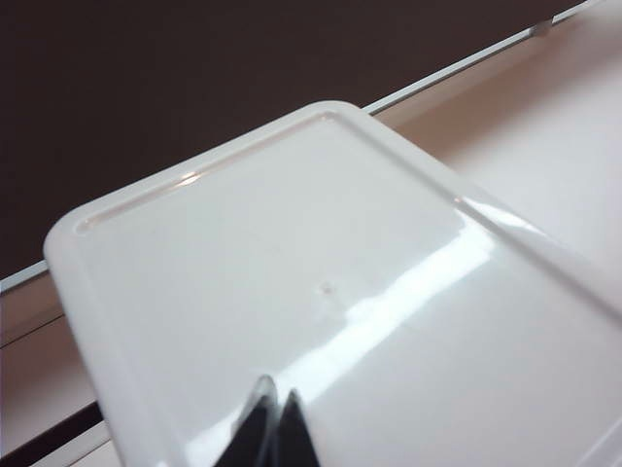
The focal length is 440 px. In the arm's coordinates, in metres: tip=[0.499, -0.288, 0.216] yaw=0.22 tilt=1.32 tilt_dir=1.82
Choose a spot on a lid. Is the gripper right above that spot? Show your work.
Lid: pixel (312, 253)
Going straight down, the gripper lands at: (281, 425)
Error right in the picture: about 0.006 m
Error up in the picture: about 0.050 m
Picture right, in the arm's axes = (cos(yaw), sin(yaw)) = (cos(0.22), sin(0.22)) = (0.976, 0.218)
Picture up, in the arm's axes = (-sin(yaw), cos(yaw)) = (-0.218, 0.976)
Move = error right * picture right + error up * picture up = 0.006 * (0.976, 0.218) + 0.050 * (-0.218, 0.976) = (-0.005, 0.050) m
New position = tip + move = (0.499, -0.288) + (-0.005, 0.050) = (0.494, -0.238) m
Length of the move = sqrt((-0.005)^2 + 0.050^2) = 0.050 m
Lined up (within 0.02 m)? 0.050 >= 0.02, so no
